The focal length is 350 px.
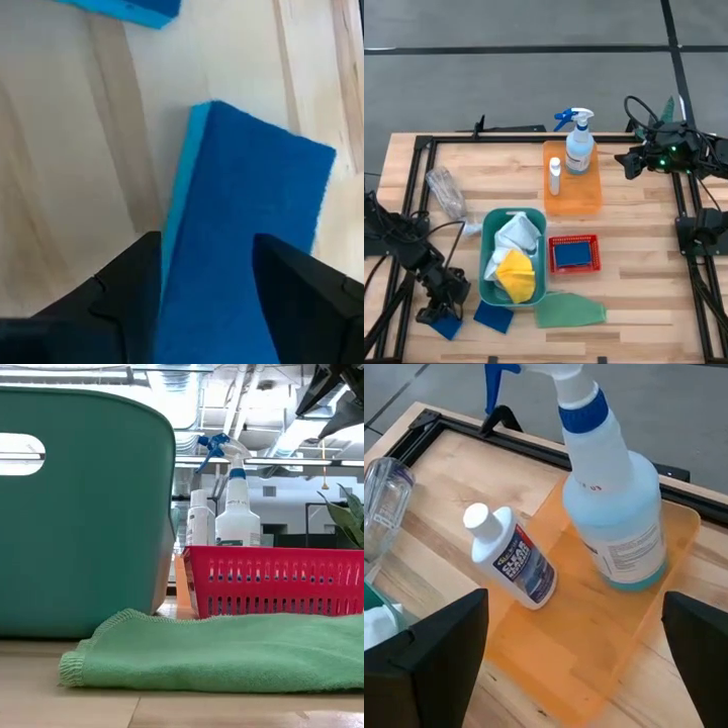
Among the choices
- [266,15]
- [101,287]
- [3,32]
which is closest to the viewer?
[101,287]

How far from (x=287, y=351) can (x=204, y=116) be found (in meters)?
0.07

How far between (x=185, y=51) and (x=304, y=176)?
63 mm

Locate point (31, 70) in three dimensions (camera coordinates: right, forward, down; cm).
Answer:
(-4.3, 9.9, -3.2)

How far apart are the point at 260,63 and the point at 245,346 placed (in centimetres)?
11.1

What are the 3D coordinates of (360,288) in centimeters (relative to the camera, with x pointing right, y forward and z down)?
(3.6, 6.9, 2.1)

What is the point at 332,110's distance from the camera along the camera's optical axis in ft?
0.54

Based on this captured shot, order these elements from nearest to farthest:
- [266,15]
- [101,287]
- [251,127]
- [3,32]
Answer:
[101,287]
[3,32]
[251,127]
[266,15]

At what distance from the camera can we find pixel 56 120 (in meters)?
0.10

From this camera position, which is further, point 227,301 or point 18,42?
point 227,301

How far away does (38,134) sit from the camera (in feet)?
0.33

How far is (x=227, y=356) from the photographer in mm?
126

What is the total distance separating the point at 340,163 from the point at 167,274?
0.365ft

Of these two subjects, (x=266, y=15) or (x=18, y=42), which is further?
(x=266, y=15)

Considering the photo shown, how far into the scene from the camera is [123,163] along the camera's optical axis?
0.12 metres

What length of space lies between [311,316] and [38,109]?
8.9 centimetres

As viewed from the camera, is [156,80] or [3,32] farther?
[156,80]

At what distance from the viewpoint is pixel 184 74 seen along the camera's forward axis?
0.405 feet

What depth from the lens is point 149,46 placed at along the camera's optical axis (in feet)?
0.38

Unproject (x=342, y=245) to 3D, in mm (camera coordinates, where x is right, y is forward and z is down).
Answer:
(83, 179, 33)

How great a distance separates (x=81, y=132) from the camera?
0.352 feet

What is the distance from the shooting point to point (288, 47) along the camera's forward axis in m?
0.15

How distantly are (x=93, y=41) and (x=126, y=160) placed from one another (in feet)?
0.13
